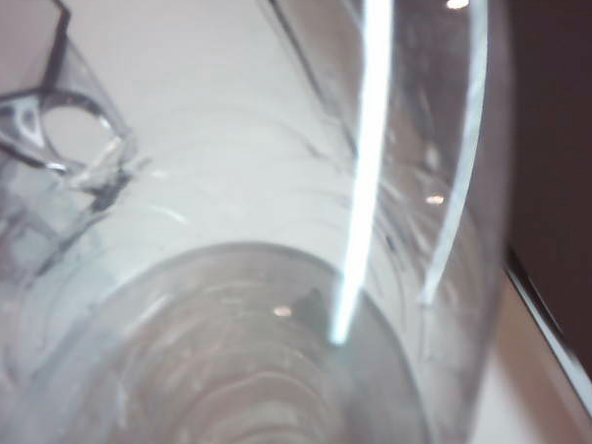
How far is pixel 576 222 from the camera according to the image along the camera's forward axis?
395mm

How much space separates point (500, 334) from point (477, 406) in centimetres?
8.6

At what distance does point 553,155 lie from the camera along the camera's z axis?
0.400 meters

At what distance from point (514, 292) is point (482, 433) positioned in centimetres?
17.5

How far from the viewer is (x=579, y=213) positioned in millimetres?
393

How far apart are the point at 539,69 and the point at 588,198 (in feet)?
0.395

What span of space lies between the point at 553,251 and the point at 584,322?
0.068 metres

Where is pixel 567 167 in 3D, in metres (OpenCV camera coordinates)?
(0.238, -0.047, 0.393)

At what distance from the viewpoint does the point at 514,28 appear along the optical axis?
407 millimetres

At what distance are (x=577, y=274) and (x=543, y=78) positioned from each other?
176 mm

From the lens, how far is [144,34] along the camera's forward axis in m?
0.308

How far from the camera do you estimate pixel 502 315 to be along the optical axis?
0.409 m

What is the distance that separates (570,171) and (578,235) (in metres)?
0.057

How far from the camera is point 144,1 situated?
0.315m

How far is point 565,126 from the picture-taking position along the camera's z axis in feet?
1.275

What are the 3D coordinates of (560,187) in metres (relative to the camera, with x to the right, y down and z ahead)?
(0.235, -0.031, 0.401)

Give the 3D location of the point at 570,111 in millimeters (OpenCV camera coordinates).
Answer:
(235, -94, 384)

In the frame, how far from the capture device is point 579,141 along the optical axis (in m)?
0.383
